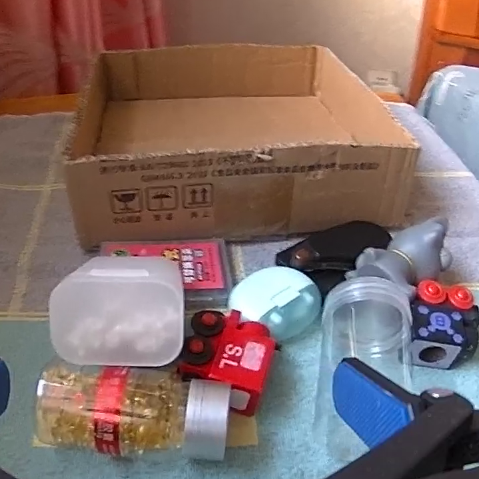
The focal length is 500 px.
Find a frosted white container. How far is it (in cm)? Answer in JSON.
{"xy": [118, 316], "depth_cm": 23.6}
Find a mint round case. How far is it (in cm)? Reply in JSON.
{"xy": [275, 306], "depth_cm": 28.2}
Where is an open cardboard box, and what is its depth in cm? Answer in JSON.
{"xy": [238, 190], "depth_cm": 32.4}
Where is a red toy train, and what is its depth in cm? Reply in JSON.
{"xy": [232, 356], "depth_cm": 24.8}
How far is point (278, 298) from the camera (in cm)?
28.6
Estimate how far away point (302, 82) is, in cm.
51.6
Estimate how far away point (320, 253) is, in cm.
30.8
